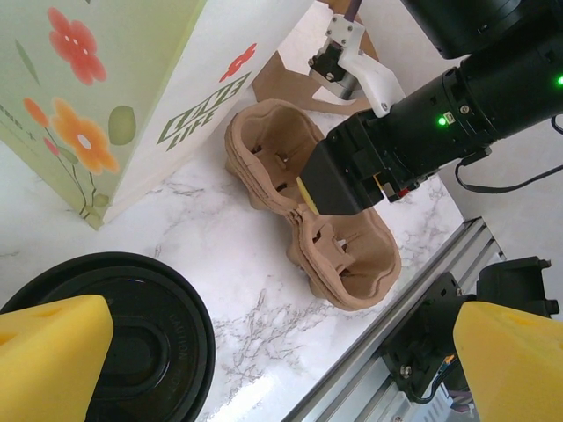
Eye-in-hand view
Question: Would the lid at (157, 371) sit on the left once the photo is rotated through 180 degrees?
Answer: no

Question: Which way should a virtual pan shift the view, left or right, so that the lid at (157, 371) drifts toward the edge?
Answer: right

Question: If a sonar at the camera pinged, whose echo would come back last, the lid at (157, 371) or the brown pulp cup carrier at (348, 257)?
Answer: the brown pulp cup carrier

